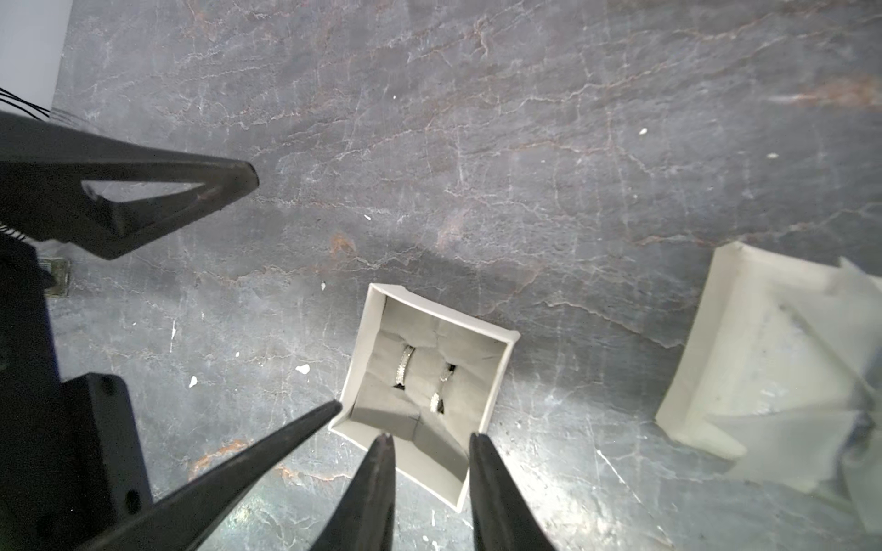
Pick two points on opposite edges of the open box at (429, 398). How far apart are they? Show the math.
True size ~ 7.5 cm
Opposite edges: (348, 372), (491, 419)
Apparent size = sqrt((491 - 348)**2 + (419 - 372)**2) = 151 px
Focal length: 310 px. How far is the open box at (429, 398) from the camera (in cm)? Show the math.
Depth = focal length * true size / apparent size = 310 * 7.5 / 151 = 15.4 cm
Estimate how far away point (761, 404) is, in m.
0.105
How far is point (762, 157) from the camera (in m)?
0.125
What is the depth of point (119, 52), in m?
0.324
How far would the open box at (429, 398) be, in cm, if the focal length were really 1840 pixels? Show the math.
Depth = focal length * true size / apparent size = 1840 * 7.5 / 151 = 91.4 cm
